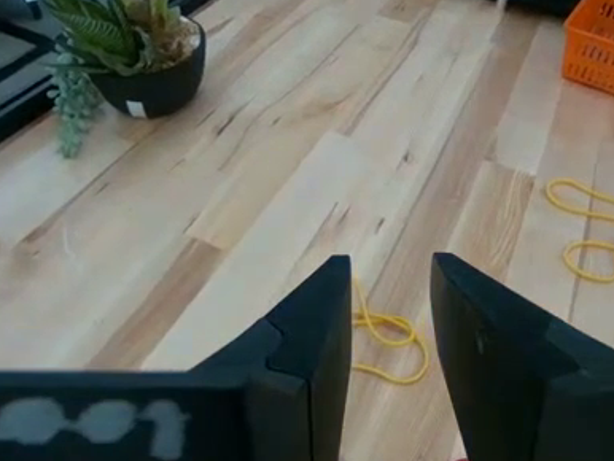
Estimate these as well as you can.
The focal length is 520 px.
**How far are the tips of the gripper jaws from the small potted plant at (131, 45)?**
35.0 cm

